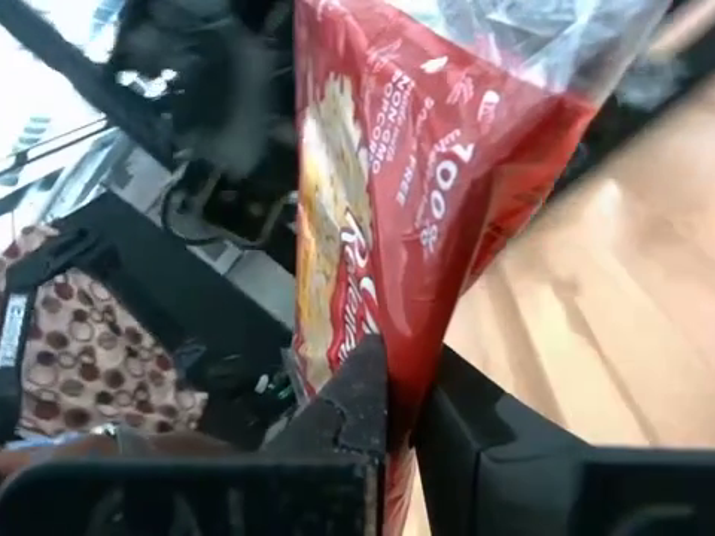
(1) For the log: distance between point [242, 128] and point [469, 87] (millimetres)? A rough figure will do.
Solution: 182 millimeters
(2) camera to point [242, 128] distance pls
I need it in millimetres. A rough figure will do.
Solution: 238 millimeters
(3) Tell me which of point [395, 454] and point [304, 490] sits nearer to the lens.
Solution: Point [304, 490]
(4) need distance point [395, 454] to point [304, 490]
I need it in millimetres. A rough figure will do.
Solution: 61 millimeters
(5) camera to point [391, 173] distance pls
I need it in millimetres. A rough figure will do.
Solution: 91 millimeters
(6) Which is nearest the camera out of point [423, 353] and point [198, 60]?
Solution: Point [423, 353]
